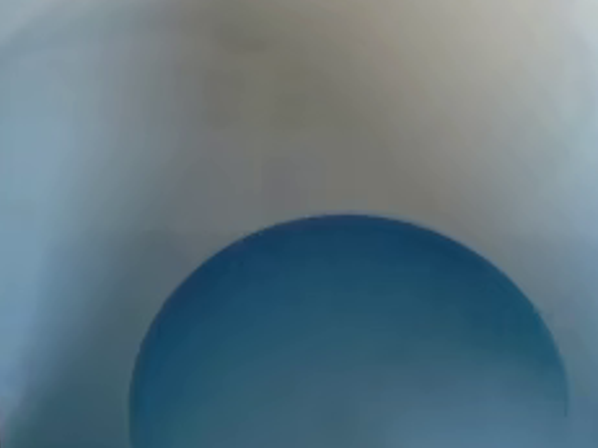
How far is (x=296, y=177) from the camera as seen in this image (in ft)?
0.248

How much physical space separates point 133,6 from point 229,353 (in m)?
0.032

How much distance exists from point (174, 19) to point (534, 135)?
33 mm

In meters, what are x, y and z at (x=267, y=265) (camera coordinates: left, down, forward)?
(0.003, 0.004, 0.078)

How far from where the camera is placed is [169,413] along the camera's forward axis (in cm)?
8.2

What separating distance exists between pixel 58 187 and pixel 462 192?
0.036 metres

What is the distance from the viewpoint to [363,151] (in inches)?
2.94

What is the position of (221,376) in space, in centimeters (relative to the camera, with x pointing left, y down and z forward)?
(0.7, 1.5, 8.1)

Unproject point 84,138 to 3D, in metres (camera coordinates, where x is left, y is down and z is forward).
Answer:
(0.019, -0.007, 0.077)

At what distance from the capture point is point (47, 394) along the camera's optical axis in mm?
83

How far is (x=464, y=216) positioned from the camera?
0.075m

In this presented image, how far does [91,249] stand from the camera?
79mm

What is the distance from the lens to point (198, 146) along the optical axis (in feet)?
0.249

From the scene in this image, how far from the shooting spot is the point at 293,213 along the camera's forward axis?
0.077m

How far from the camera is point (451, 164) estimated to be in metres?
0.074

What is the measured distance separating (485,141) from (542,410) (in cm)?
2.7

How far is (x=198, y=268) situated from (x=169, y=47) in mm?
20
